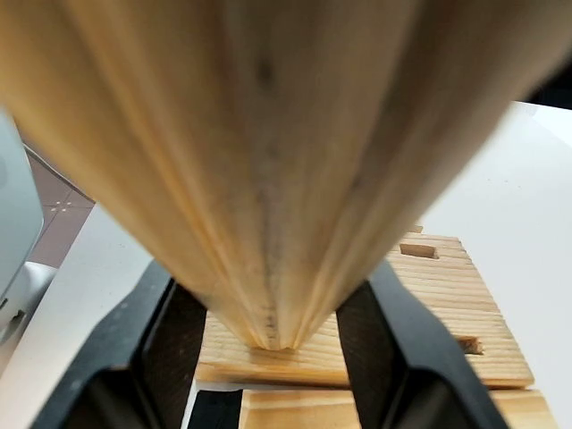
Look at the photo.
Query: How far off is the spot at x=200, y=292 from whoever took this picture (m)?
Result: Its depth is about 0.070 m.
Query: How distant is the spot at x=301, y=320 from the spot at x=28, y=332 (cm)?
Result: ~21.9 cm
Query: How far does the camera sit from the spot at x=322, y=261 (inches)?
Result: Depth: 2.3 in.
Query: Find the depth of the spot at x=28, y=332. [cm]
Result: It's 18.9 cm away.
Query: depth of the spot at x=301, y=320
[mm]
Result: The spot at x=301, y=320 sits about 81 mm away.
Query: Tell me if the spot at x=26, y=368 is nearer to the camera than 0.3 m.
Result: Yep.
